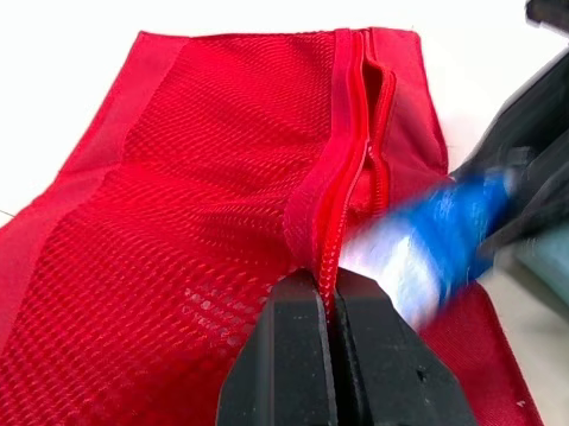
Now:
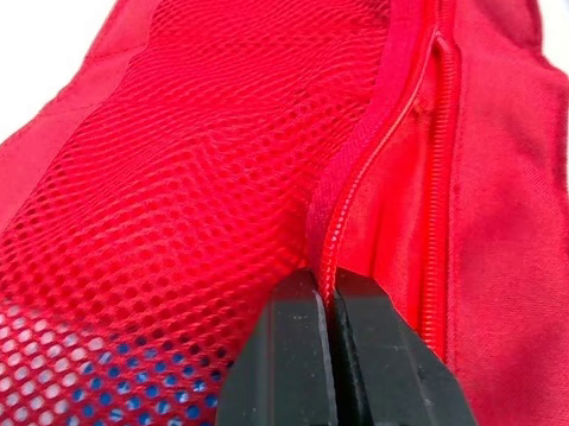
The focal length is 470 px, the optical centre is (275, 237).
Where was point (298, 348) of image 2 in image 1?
on the gripper
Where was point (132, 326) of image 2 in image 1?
moved
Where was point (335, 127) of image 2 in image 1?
hidden
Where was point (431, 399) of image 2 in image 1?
on the gripper
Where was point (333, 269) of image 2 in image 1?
on the gripper
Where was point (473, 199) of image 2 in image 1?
out of view
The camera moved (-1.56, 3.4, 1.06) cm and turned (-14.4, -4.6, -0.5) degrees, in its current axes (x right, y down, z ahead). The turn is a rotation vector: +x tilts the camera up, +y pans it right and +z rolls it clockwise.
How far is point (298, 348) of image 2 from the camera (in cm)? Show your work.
Same point in image 1: it moves with the camera, so can't triangulate
Depth by eye ≈ 6.5 cm
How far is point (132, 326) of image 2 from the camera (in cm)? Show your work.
Same point in image 1: it moved, so can't triangulate
Depth by eye ≈ 9.6 cm
